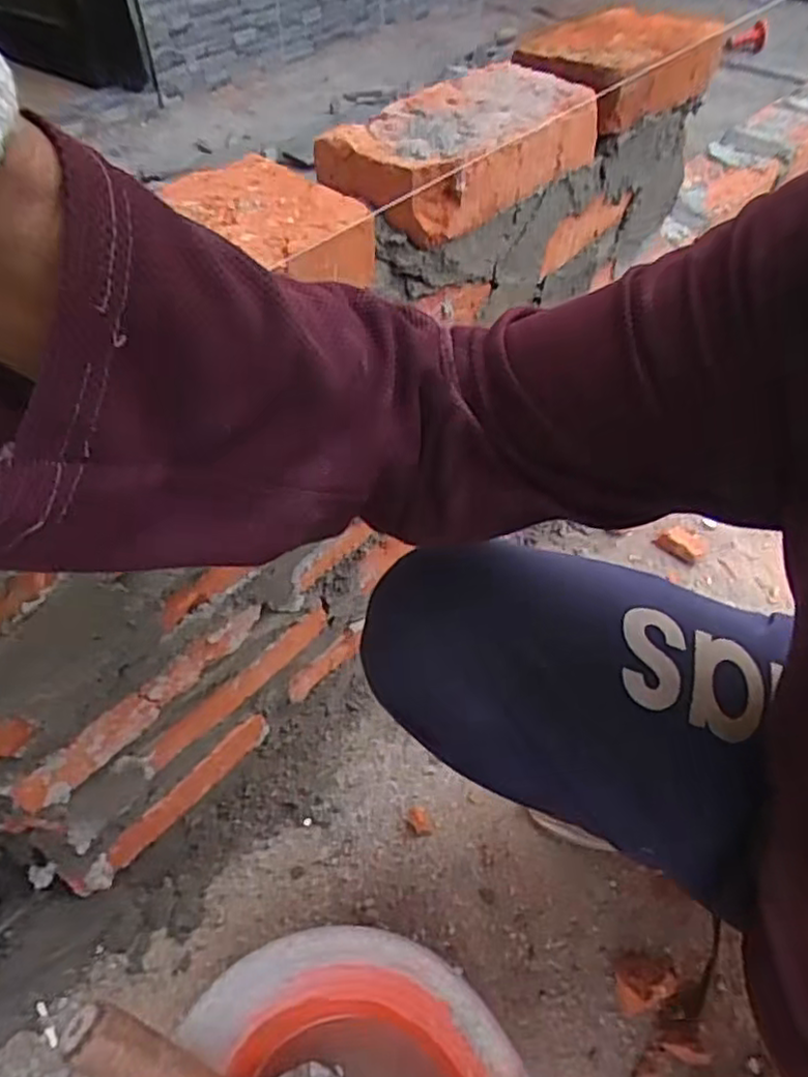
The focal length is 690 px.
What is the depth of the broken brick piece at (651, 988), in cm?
56.3
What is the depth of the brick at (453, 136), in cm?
47.3
